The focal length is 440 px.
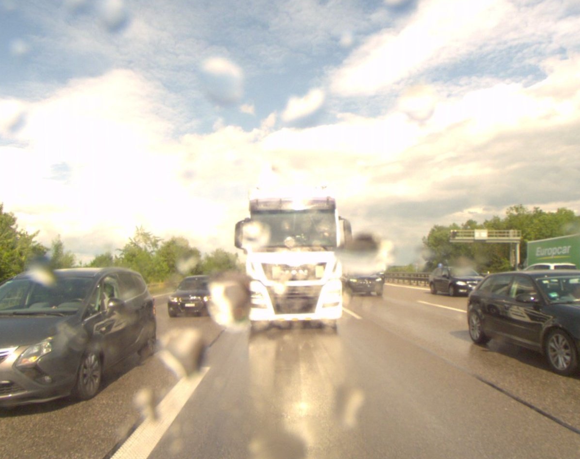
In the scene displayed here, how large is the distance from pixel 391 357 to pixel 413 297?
15.0 meters

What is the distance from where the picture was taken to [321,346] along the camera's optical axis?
9098mm

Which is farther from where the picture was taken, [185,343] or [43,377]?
[185,343]

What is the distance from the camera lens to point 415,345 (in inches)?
355

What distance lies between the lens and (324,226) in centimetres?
1324

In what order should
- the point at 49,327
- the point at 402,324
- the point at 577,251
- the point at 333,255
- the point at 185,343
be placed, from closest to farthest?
1. the point at 49,327
2. the point at 185,343
3. the point at 333,255
4. the point at 402,324
5. the point at 577,251

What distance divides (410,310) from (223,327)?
6.97 metres

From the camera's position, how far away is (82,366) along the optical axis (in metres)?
5.05

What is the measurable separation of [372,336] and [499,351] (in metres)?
2.94

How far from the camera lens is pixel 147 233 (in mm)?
64524

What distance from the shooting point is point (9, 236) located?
2677 centimetres

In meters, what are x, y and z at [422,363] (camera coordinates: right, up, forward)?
(2.21, -2.25, 7.29)

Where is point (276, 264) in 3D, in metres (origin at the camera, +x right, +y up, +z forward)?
(-0.36, -0.93, 11.46)

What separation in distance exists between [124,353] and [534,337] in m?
6.09

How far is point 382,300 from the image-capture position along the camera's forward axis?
2086cm

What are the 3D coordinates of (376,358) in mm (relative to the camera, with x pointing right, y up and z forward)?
(1538, -2325, 7817)

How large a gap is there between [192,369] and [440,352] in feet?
15.1

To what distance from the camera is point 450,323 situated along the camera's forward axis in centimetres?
1216

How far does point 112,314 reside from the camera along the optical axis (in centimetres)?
592

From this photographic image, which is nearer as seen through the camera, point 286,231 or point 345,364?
point 345,364

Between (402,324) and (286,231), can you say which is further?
(286,231)

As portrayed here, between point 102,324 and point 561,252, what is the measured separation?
31.3 metres

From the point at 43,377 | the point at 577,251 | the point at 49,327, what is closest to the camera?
the point at 43,377
